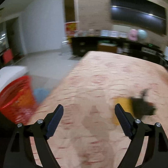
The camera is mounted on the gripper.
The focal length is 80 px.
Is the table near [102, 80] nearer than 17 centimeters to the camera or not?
no
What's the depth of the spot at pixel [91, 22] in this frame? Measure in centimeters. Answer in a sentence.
The spot at pixel [91, 22] lies at roughly 133.5 centimeters from the camera.
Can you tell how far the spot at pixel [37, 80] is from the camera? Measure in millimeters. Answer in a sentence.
The z-distance from the camera to the spot at pixel [37, 80] is 1109 millimeters.
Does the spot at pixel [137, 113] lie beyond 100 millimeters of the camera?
yes
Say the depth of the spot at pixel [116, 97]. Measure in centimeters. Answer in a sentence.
The spot at pixel [116, 97] lies at roughly 24.0 centimeters from the camera.
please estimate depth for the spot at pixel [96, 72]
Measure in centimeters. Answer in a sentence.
The spot at pixel [96, 72] lies at roughly 36.1 centimeters from the camera.
